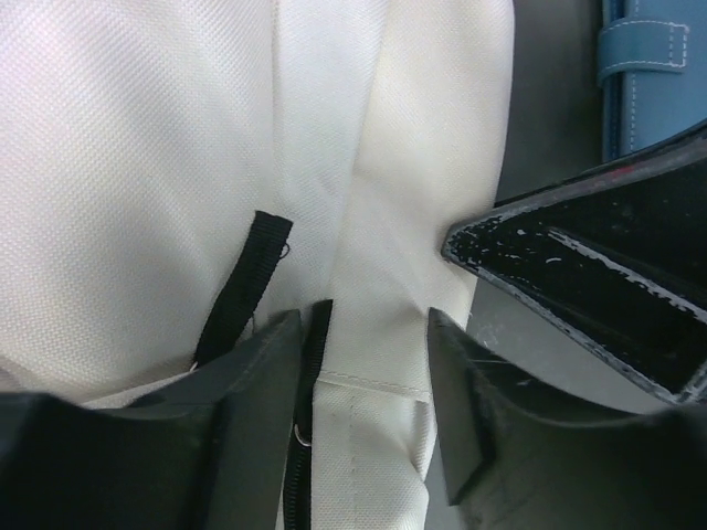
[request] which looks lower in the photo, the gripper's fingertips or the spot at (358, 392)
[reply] The spot at (358, 392)
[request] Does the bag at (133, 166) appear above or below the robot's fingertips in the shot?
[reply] Above
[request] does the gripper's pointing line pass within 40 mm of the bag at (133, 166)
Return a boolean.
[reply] False
